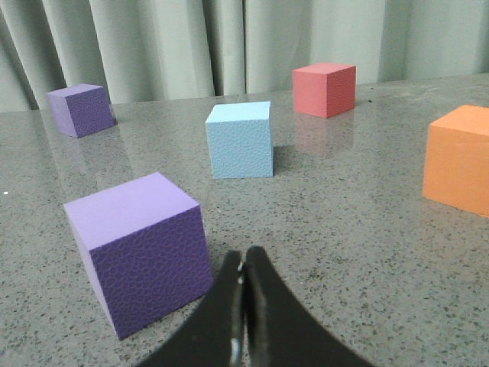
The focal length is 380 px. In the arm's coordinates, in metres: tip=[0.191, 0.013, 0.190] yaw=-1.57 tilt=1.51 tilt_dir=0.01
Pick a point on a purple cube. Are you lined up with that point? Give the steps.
Purple cube: pixel (141, 251)
Going straight down, the gripper lands: below the image
Offset right in the image ≈ -0.060 m
Offset up in the image ≈ 0.069 m
Image right, in the arm's axes = (cos(yaw), sin(yaw)) = (cos(-1.57), sin(-1.57)) = (0.001, -1.000)
Image up, in the arm's axes = (-sin(yaw), cos(yaw)) = (1.000, 0.001)
Move = offset right × image right + offset up × image up = -0.060 × (0.001, -1.000) + 0.069 × (1.000, 0.001) = (0.069, 0.060) m
New position = tip + move = (0.191, 0.013) + (0.069, 0.060) = (0.260, 0.073) m
Length of the move = √(0.069² + 0.060²) = 0.091 m
Lined up (within 0.02 m)? 0.091 ≥ 0.02, so no
